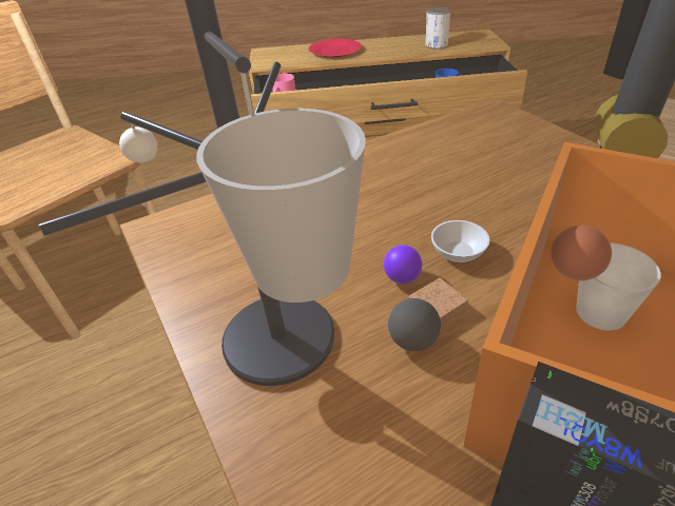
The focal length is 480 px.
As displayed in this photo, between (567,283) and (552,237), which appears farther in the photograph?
(552,237)

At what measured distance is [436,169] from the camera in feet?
3.12

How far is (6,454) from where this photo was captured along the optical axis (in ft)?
4.25

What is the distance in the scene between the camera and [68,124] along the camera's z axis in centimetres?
168.7

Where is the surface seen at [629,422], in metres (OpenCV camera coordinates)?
(0.194, 0.113, 0.312)

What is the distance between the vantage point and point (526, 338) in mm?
616

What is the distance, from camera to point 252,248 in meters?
0.24

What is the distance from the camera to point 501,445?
1.579 ft

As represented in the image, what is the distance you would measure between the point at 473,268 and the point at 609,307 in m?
0.20

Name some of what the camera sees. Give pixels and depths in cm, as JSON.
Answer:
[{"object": "cup", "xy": [613, 302], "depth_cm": 57.2}, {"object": "ball", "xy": [413, 325], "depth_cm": 57.8}, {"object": "box", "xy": [443, 299], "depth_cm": 65.3}]

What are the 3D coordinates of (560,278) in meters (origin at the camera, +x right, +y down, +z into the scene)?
(0.328, 0.038, 0.693)

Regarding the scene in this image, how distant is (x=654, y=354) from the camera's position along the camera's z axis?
58.1 centimetres

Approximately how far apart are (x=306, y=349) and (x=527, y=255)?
0.966 feet

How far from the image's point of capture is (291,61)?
61.42 inches

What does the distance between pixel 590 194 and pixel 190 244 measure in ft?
2.07

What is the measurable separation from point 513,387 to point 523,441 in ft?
0.30
